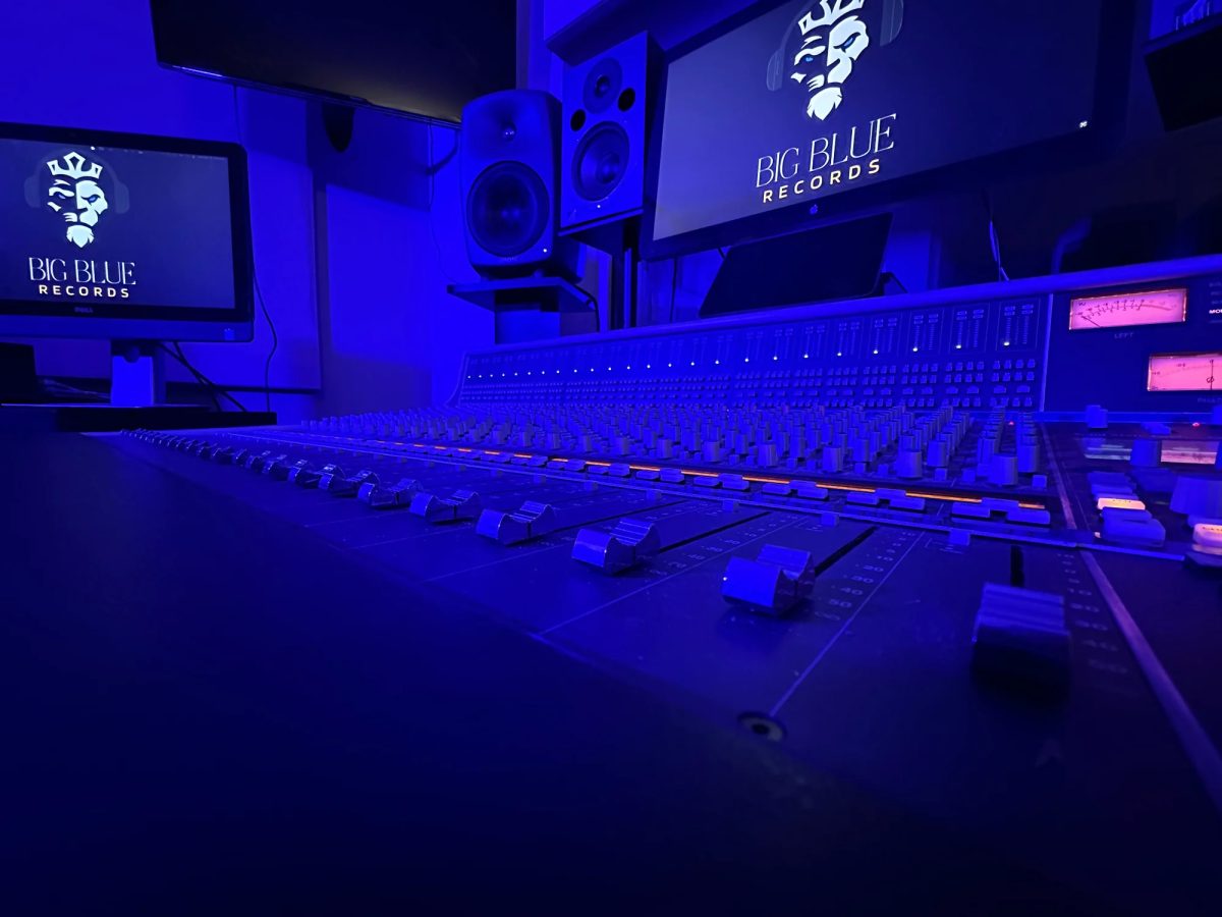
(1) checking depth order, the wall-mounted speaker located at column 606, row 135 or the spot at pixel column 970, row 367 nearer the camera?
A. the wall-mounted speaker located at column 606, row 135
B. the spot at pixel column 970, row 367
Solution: B
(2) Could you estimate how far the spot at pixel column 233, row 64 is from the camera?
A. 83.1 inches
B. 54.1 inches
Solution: B
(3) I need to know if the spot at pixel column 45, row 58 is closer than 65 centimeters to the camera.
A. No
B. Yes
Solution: A
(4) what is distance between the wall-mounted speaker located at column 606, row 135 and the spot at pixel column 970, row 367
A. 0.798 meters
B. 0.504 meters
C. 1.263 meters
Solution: A
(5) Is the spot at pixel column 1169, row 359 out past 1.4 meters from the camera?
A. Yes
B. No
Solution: B
